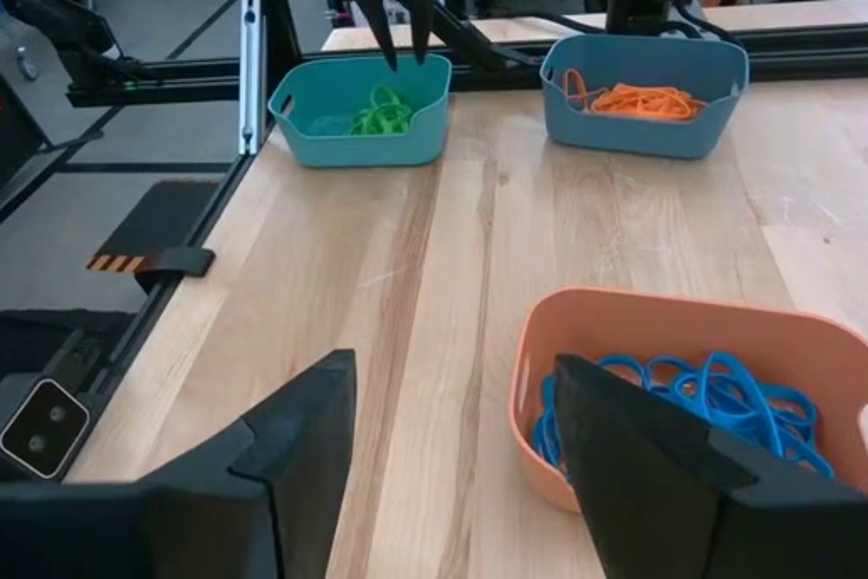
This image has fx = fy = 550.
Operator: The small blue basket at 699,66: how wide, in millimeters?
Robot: 141 millimeters
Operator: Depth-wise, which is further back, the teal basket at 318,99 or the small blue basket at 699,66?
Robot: the teal basket
